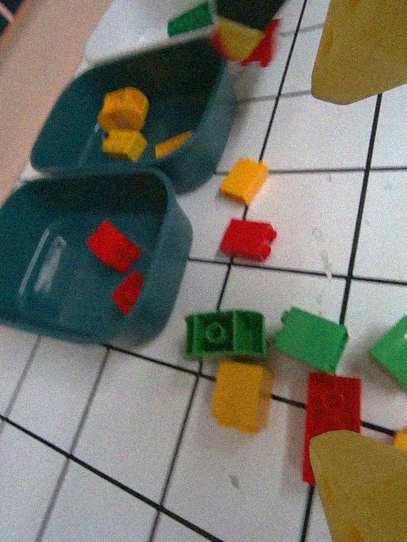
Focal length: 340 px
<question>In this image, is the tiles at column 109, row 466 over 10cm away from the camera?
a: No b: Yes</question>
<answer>b: Yes</answer>
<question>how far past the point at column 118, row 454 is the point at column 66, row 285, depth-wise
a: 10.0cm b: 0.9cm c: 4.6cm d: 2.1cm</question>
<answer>a: 10.0cm</answer>
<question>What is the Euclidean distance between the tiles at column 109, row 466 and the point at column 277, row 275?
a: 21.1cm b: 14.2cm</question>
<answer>a: 21.1cm</answer>
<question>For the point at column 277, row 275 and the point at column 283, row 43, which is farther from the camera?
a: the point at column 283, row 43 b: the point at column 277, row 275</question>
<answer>a: the point at column 283, row 43</answer>
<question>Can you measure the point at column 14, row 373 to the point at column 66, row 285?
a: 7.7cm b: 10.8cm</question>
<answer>b: 10.8cm</answer>
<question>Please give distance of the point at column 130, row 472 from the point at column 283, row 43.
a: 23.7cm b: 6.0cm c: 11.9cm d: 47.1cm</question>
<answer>d: 47.1cm</answer>
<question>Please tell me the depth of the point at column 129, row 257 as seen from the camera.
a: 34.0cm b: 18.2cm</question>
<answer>a: 34.0cm</answer>
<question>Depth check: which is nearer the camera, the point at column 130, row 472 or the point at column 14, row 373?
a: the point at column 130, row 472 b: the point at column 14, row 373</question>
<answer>a: the point at column 130, row 472</answer>
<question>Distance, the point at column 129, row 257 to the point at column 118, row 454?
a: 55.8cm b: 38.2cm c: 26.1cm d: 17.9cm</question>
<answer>d: 17.9cm</answer>
